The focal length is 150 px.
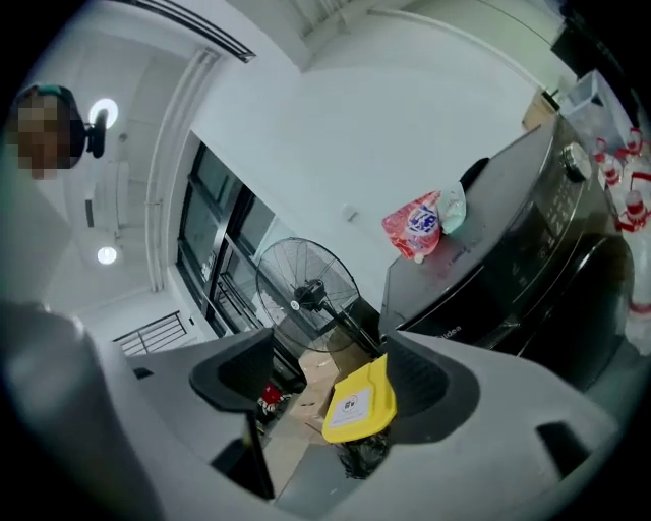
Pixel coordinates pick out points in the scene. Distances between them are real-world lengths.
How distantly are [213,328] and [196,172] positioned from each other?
3.522m

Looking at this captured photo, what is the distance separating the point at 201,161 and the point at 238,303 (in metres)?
2.863

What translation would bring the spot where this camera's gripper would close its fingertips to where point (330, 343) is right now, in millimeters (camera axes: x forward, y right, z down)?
(1029, 30, 628)

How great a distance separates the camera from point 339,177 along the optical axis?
0.965 metres

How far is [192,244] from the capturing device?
2827mm

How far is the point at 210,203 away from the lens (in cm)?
218.1

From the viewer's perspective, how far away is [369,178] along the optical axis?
891 mm

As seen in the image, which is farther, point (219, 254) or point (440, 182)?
point (219, 254)

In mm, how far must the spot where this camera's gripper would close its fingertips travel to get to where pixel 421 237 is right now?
378

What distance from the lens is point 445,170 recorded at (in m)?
0.697

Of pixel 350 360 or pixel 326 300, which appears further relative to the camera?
pixel 350 360

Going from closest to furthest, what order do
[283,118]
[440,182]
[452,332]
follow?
1. [452,332]
2. [440,182]
3. [283,118]

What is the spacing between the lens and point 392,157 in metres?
0.803

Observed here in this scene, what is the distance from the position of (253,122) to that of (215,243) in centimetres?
182.4

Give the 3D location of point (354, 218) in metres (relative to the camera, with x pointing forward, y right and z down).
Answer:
(0.992, 0.181, -0.266)

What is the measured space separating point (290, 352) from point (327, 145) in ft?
8.524

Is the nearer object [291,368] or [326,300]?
[326,300]

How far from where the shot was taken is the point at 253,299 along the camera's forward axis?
7.119 ft

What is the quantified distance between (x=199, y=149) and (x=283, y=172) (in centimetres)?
269.0

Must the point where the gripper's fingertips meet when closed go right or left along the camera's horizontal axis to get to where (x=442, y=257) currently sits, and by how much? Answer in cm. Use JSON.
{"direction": "right", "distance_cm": 25.0}

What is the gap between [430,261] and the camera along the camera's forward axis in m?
0.327

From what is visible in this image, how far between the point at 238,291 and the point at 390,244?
7.896 ft

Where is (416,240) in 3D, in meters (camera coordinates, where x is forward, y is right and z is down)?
(0.378, 0.240, -0.047)

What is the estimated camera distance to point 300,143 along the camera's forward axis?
100.6cm

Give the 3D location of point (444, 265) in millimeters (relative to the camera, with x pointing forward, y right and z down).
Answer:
(256, 226, 13)

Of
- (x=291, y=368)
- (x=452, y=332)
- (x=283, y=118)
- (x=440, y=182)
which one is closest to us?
(x=452, y=332)

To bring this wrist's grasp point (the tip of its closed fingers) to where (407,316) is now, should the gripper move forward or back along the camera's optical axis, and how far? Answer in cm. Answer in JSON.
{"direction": "forward", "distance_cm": 13.7}
